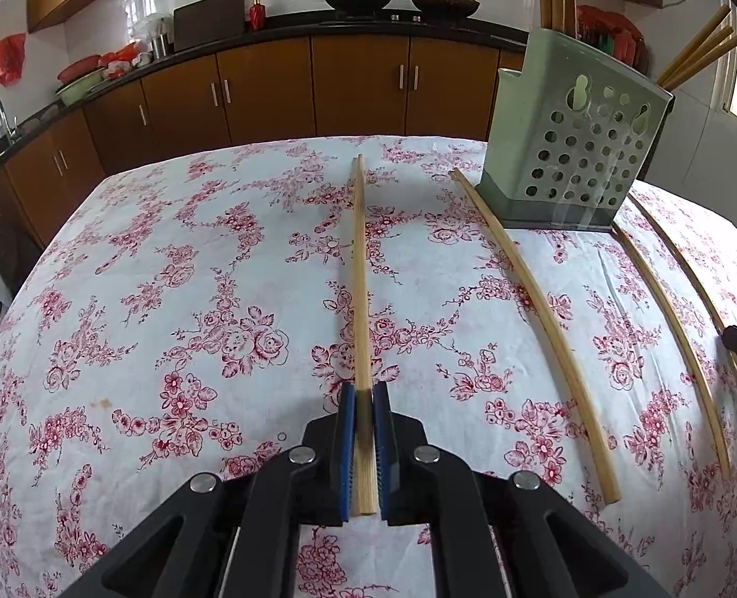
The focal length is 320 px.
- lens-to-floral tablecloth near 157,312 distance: 16 cm
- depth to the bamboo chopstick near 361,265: 18 cm
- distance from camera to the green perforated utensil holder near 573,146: 16 cm
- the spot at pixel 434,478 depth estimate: 7 cm
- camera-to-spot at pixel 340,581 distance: 8 cm
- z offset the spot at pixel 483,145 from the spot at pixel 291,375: 18 cm
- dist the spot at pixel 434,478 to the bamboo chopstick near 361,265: 13 cm
